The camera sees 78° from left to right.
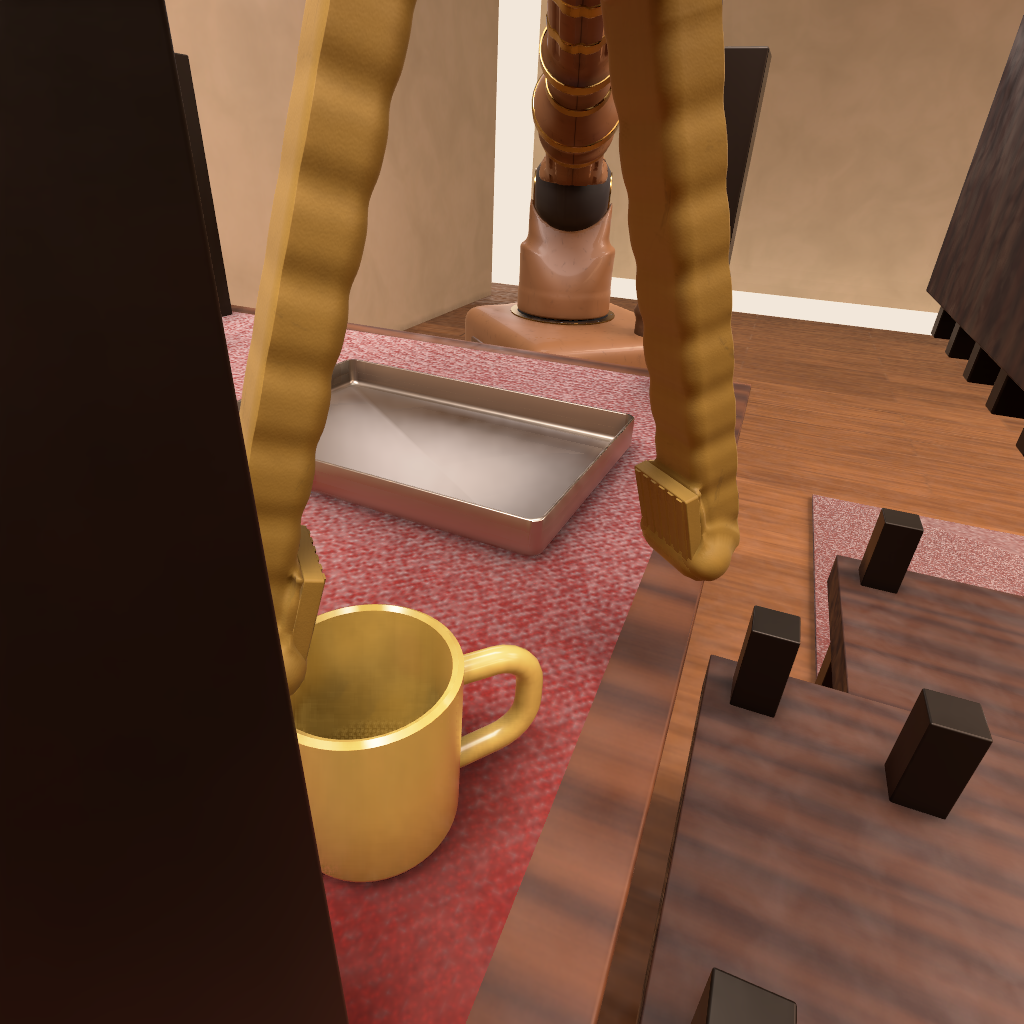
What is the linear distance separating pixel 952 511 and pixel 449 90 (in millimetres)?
3552

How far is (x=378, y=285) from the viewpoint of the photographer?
11.683 feet

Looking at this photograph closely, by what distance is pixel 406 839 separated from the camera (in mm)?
219

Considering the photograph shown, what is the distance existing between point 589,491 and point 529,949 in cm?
32.3

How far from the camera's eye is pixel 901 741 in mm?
572

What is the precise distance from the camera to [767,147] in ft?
16.718

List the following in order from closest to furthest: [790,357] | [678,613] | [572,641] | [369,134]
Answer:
[369,134]
[572,641]
[678,613]
[790,357]

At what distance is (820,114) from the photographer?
4877 millimetres

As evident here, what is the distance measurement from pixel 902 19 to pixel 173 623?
6.284 m

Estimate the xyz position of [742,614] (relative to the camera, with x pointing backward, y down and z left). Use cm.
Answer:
(-160.0, 26.0, -58.4)

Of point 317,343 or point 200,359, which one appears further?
point 317,343

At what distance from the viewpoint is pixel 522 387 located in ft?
2.352

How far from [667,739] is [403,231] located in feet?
10.928

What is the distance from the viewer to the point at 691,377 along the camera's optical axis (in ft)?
0.658

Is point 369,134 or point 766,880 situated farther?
point 766,880

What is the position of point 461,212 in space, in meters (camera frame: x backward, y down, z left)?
(-4.262, -2.022, 0.341)

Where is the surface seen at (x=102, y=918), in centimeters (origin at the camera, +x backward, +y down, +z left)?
(-6.6, 4.3, 4.3)

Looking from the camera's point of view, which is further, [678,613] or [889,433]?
[889,433]

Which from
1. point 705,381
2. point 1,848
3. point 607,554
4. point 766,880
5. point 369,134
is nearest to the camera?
point 1,848

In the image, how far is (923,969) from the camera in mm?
449

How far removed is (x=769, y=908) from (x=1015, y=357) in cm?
43.9

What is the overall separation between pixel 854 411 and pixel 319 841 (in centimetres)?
328.4

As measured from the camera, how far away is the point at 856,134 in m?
4.849
